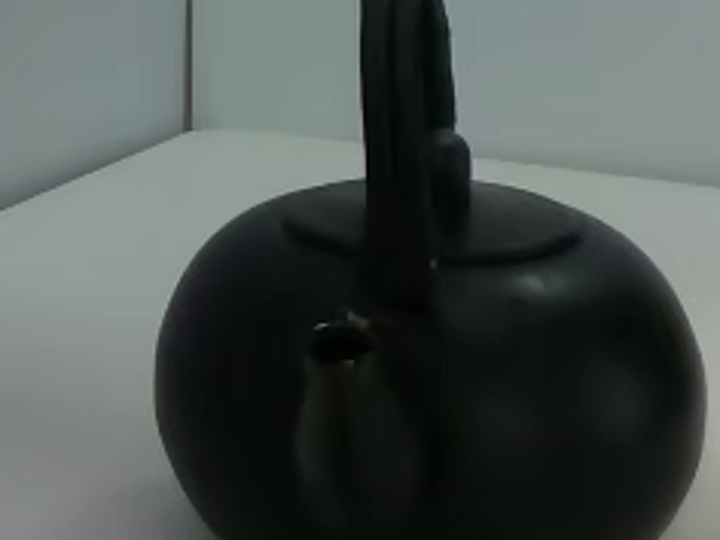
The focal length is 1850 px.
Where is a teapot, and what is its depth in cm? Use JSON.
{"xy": [431, 425], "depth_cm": 41.0}
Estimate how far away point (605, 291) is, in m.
0.430
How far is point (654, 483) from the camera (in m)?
0.426
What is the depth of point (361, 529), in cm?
41.7
